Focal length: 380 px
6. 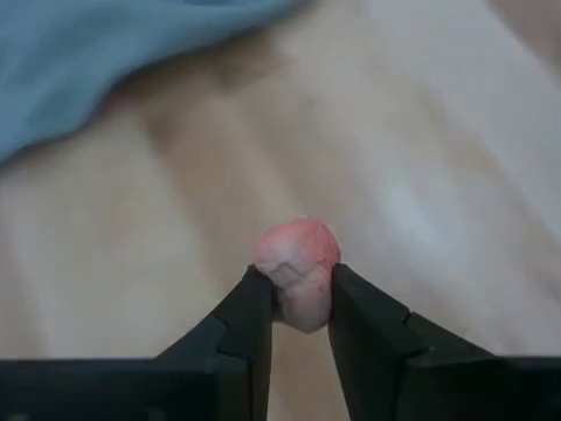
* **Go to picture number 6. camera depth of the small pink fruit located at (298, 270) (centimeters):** 10
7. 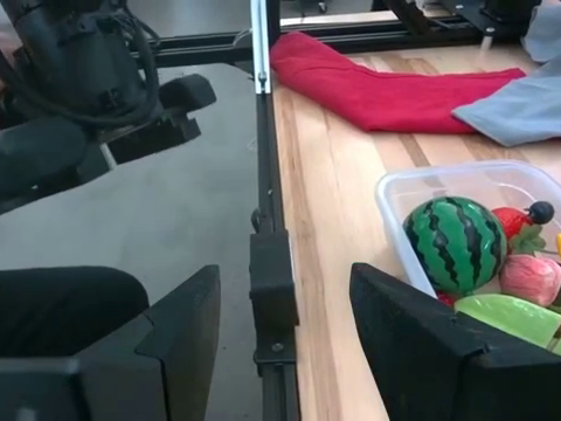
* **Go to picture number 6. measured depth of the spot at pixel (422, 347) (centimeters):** 6
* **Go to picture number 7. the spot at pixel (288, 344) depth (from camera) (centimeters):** 24
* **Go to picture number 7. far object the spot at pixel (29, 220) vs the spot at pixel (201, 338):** spot at pixel (29, 220)
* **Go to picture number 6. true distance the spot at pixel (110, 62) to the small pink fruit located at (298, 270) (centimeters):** 15
